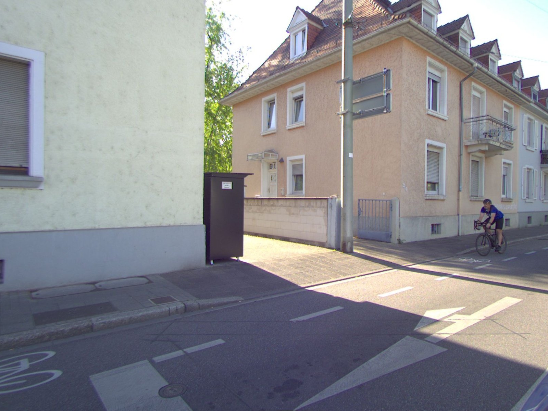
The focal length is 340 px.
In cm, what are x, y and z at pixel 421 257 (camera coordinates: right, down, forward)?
(412, 139, 937)

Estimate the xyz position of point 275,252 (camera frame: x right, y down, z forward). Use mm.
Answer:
(39, 1208, 9025)

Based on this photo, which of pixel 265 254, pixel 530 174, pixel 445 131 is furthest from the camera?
pixel 530 174

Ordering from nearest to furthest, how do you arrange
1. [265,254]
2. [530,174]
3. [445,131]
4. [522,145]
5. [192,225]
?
1. [192,225]
2. [265,254]
3. [445,131]
4. [522,145]
5. [530,174]

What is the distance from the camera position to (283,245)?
33.8ft

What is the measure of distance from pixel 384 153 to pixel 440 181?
11.2 feet

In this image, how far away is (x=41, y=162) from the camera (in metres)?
5.59

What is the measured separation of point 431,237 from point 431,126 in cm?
417

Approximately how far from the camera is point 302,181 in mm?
16521

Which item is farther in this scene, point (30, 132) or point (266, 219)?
point (266, 219)

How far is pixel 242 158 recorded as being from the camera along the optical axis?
796 inches

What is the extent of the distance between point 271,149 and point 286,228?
707cm

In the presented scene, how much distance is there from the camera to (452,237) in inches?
519

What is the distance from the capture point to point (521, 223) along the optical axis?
1975 centimetres

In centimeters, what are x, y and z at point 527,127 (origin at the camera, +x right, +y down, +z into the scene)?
(1558, -458, 2020)

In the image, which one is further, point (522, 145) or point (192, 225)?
point (522, 145)

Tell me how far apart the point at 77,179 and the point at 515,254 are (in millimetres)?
11413

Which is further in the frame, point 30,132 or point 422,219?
point 422,219

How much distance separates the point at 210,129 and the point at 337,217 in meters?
22.2

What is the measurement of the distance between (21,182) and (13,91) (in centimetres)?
139

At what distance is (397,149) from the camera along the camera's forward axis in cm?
1206

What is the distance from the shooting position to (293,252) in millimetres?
8933

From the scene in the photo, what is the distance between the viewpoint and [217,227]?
24.6ft
